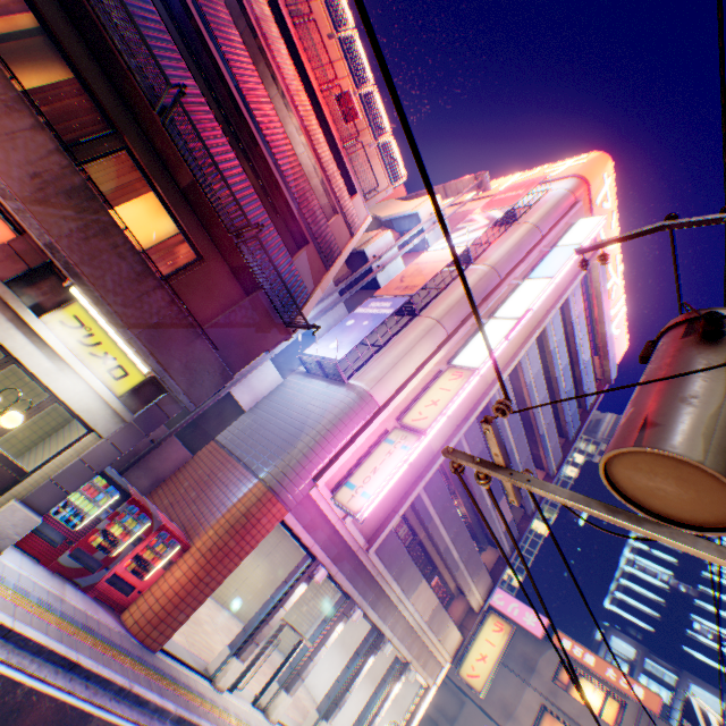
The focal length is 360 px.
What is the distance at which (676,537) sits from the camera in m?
2.16

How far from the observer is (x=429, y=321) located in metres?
15.0

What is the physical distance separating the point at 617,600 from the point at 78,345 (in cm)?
6403

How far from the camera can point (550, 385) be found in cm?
2344

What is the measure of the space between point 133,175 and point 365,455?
10.3m

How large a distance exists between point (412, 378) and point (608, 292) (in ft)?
68.8

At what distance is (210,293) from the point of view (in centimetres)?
934

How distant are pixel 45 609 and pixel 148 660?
2.95 meters

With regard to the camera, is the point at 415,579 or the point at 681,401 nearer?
the point at 681,401

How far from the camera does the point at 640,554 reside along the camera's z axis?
165 ft

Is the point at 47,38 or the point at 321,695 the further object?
the point at 321,695

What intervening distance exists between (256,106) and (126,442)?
9.86 meters

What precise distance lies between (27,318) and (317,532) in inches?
375

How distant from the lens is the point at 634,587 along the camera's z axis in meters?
47.7

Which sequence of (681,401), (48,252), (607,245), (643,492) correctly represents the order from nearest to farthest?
(681,401) → (643,492) → (607,245) → (48,252)

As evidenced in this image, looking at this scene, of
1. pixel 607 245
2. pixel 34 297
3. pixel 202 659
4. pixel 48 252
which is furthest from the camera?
pixel 202 659

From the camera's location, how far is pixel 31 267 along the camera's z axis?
6852mm

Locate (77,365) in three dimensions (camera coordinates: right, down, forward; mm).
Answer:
(-5802, 58, 7383)

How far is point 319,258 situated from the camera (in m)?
12.1

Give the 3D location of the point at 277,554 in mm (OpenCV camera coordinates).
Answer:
(-4693, 10474, 19891)

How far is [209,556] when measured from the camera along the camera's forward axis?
9.87m

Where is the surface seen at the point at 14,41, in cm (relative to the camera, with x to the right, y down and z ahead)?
(-679, -626, 707)

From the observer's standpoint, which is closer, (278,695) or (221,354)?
(221,354)
